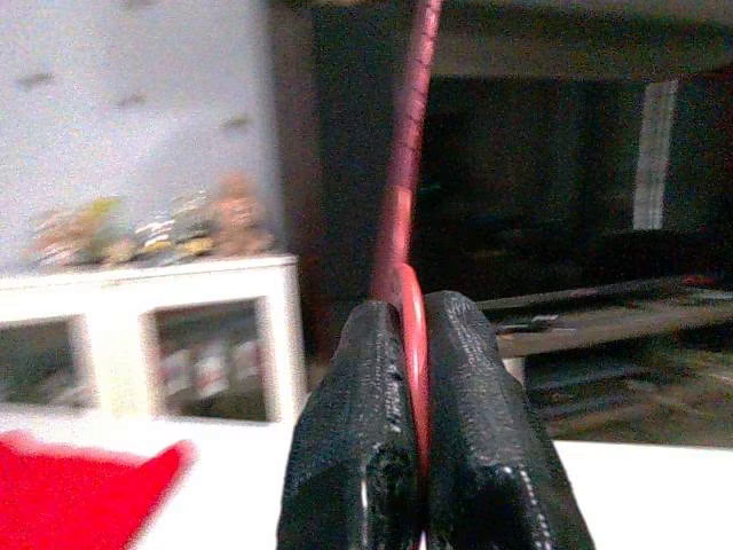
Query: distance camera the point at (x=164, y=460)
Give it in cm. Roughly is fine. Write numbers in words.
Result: Fifty-one centimetres
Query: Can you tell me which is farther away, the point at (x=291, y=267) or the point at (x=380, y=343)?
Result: The point at (x=291, y=267)
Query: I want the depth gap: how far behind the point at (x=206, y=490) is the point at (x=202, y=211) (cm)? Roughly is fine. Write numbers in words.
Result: Eighty-one centimetres
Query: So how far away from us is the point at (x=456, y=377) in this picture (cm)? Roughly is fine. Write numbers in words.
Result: Seven centimetres
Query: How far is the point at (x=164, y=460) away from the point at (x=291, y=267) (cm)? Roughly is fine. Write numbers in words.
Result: Fifty-eight centimetres
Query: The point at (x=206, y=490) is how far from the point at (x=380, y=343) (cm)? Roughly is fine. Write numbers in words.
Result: Forty-eight centimetres
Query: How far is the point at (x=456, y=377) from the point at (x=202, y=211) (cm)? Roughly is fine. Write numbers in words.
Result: One hundred thirty-one centimetres
